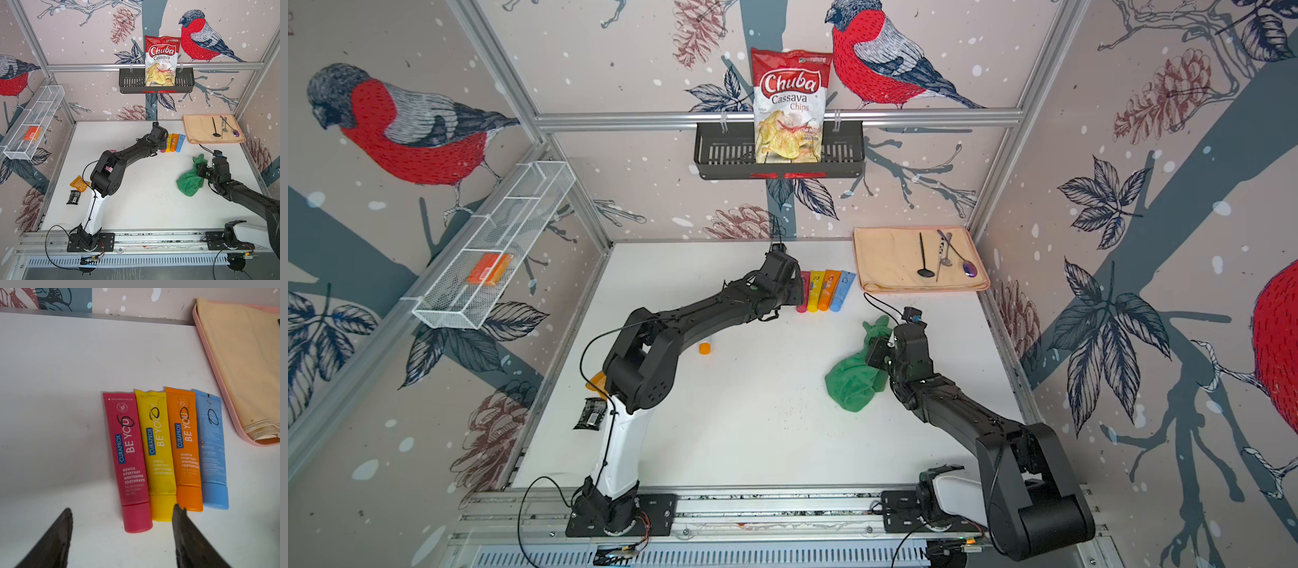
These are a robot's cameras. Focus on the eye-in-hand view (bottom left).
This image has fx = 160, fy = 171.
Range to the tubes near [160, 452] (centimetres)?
That's 17.5 centimetres.
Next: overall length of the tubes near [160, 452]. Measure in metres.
Approximately 0.146 metres.
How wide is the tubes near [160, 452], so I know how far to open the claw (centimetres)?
roughly 3.2 centimetres
